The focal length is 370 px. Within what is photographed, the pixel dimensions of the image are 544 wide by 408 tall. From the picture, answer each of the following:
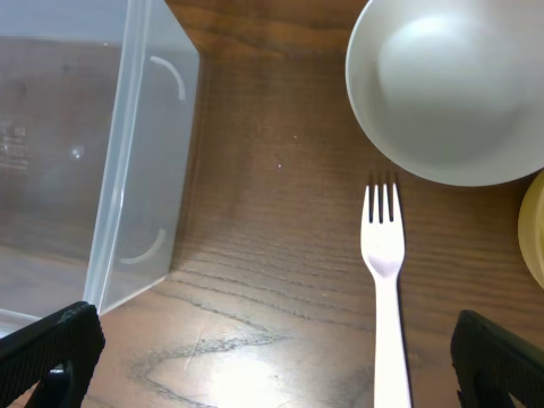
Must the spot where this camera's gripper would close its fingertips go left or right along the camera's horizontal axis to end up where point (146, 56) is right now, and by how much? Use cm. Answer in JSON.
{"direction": "left", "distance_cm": 5.6}

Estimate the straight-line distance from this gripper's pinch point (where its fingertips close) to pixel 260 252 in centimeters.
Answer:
14.6

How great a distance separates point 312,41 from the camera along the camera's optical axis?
23.8 cm

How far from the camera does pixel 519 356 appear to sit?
7.1 cm

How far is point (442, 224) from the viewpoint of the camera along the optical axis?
0.222 meters

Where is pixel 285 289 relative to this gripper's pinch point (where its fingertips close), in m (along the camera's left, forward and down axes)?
(-0.009, 0.142, 0.021)

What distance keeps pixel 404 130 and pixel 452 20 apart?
7.1cm

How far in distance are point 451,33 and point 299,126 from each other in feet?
0.350

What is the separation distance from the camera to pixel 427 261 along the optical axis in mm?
223

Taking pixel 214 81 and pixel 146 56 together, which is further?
pixel 214 81

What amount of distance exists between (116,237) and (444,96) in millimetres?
201

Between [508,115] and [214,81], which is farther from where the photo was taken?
[214,81]

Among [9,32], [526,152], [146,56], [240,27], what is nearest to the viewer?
[146,56]

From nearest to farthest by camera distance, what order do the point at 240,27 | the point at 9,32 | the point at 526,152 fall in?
the point at 526,152, the point at 240,27, the point at 9,32

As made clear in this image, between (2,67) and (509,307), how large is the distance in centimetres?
38.6

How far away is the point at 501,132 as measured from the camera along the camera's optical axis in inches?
8.42

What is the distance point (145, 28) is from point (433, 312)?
21.7 centimetres

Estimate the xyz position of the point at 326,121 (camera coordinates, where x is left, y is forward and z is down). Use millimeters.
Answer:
(-35, 235, -53)

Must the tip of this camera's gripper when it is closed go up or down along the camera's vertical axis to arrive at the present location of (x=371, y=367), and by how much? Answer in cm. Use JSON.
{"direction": "down", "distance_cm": 6.7}

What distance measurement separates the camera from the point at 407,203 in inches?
8.88

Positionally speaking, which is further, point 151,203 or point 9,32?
point 9,32

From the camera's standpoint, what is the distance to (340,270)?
0.760ft

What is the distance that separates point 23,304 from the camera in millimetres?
268

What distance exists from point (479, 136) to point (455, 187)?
0.033 metres

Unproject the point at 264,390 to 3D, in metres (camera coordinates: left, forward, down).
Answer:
(0.005, 0.238, 0.121)

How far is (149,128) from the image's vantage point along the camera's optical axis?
19.1cm

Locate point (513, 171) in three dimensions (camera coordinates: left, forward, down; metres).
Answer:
(-0.117, 0.177, -0.016)
